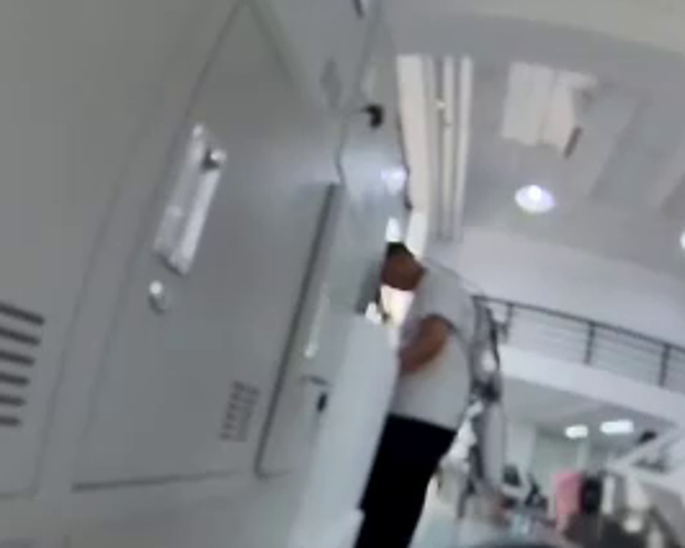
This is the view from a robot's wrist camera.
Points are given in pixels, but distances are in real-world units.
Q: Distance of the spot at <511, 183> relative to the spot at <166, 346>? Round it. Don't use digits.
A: Six hundred twenty-eight centimetres
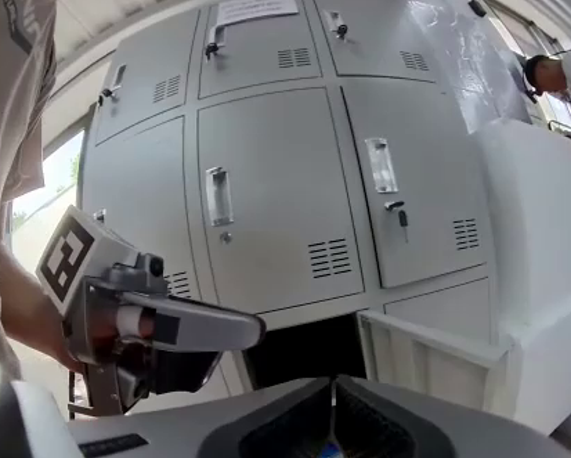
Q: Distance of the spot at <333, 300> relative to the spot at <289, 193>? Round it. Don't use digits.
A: Twenty centimetres
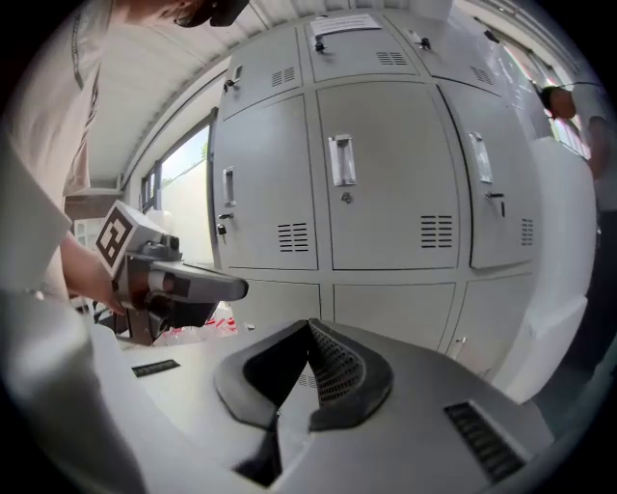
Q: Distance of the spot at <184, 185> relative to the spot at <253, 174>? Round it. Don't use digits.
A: Two hundred one centimetres
